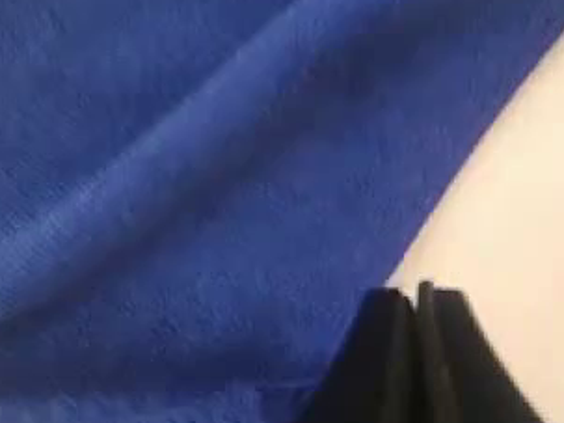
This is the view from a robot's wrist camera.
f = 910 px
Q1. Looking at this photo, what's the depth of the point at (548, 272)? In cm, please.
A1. 17.6cm

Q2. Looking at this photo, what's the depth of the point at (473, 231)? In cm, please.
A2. 17.1cm

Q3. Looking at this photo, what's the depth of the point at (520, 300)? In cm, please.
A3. 17.8cm

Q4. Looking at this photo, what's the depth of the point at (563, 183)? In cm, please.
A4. 17.0cm

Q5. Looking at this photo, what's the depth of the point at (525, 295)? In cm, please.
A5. 17.8cm

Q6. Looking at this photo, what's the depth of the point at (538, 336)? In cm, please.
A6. 18.2cm

